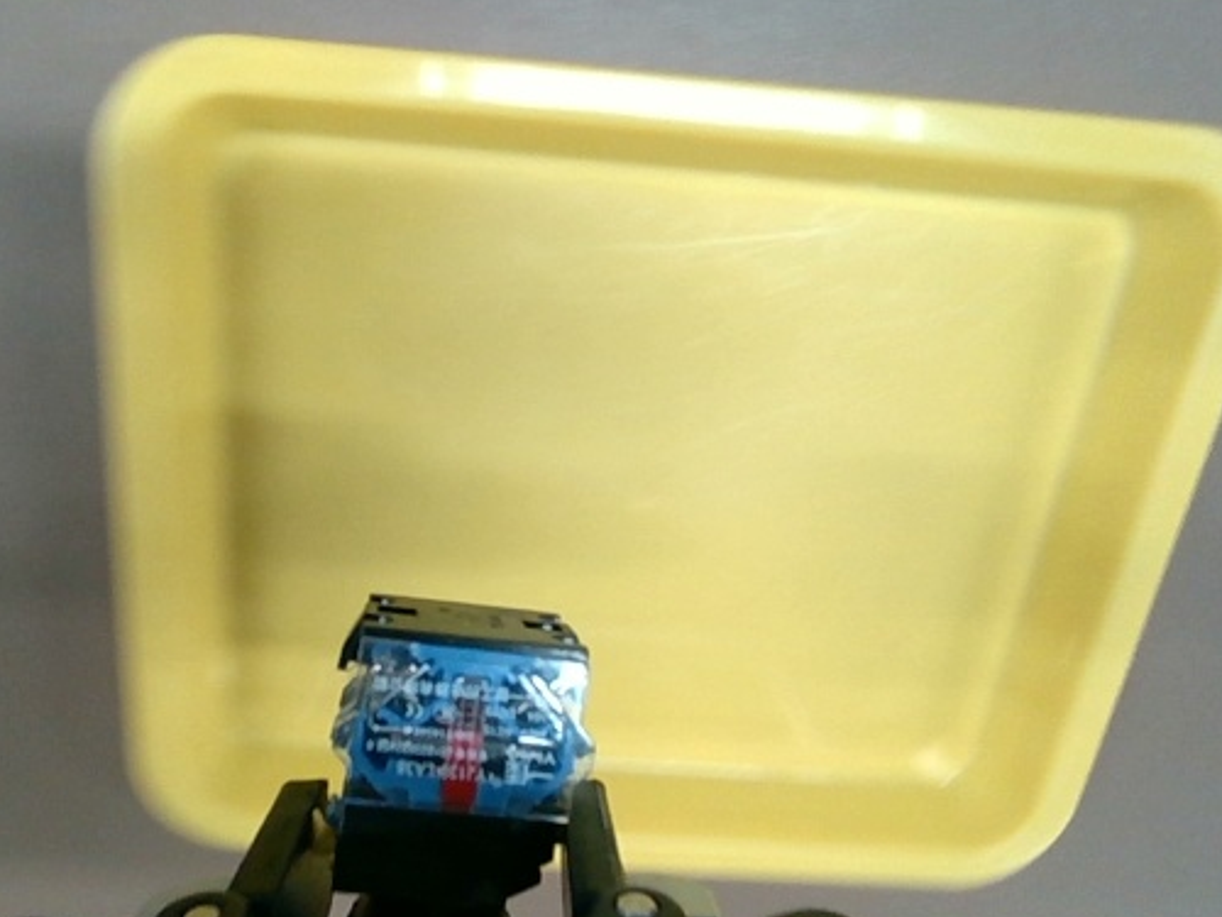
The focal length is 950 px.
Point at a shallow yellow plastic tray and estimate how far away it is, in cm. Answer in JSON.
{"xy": [822, 394], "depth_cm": 30.8}
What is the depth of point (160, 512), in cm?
29.5
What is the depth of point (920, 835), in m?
0.350
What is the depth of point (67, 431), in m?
0.307
